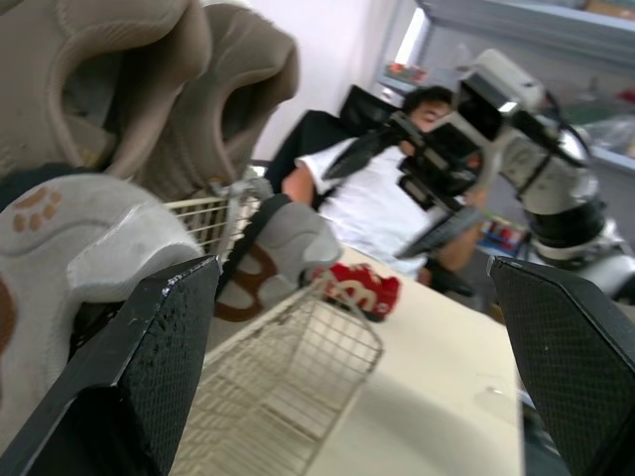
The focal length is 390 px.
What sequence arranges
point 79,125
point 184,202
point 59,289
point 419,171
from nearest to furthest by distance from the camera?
point 59,289
point 79,125
point 184,202
point 419,171

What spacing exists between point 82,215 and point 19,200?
0.083 feet

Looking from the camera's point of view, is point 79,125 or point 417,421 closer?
point 79,125

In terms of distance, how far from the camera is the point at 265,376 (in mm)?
340

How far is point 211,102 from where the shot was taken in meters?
0.211

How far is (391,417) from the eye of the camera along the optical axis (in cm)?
37.2

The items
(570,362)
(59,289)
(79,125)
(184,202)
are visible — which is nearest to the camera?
(570,362)

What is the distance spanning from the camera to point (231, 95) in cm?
24.9

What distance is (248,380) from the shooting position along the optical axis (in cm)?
32.3

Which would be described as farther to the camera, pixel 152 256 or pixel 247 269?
pixel 247 269

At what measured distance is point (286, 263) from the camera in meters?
0.252

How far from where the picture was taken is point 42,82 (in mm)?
129

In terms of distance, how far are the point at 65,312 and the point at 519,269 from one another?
0.364 feet

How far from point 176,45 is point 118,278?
0.103 metres

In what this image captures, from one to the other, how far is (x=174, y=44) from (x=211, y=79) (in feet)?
0.185

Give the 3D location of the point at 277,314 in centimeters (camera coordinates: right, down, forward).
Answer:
(-2.7, 4.7, 24.6)

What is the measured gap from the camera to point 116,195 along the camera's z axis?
4.65 inches

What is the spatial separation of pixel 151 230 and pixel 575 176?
13.12 inches

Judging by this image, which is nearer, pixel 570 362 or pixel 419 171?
pixel 570 362

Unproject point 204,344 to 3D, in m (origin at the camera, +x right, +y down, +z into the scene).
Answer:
(-0.027, 0.024, 0.089)

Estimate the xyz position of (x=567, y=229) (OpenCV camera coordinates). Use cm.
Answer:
(22.1, -0.9, 35.1)

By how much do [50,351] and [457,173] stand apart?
0.274 metres

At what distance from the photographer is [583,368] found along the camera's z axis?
65 millimetres
